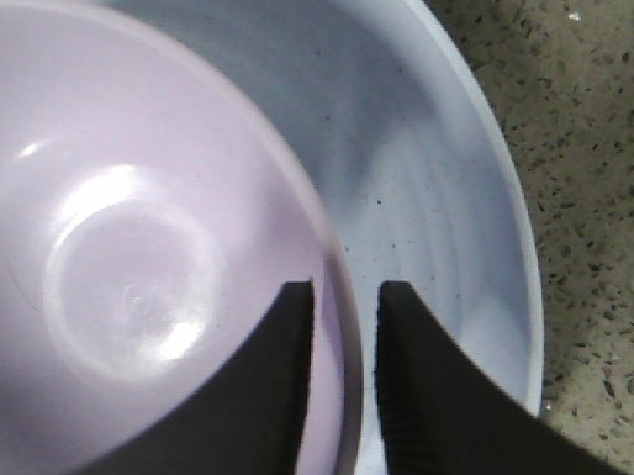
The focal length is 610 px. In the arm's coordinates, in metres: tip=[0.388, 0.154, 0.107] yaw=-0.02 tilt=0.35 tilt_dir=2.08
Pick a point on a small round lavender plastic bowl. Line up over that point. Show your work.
Small round lavender plastic bowl: at (135, 212)
Spot straight below the gripper: (349, 327)
Offset right in the picture ≈ -0.060 m
Offset up in the picture ≈ 0.017 m
Picture right, in the arm's axes = (cos(yaw), sin(yaw)) = (cos(-0.02), sin(-0.02)) = (1.000, -0.020)
Picture up, in the arm's axes = (-sin(yaw), cos(yaw)) = (0.020, 1.000)
Move = offset right · picture right + offset up · picture up = -0.060 · (1.000, -0.020) + 0.017 · (0.020, 1.000) = (-0.060, 0.018) m
Goal = tip + move = (0.388, 0.154) + (-0.060, 0.018) = (0.328, 0.172) m
Distance to move = √((-0.060)² + 0.018²) = 0.063 m
Lined up before moving (within 0.02 m)? 0.063 ≥ 0.02, so no
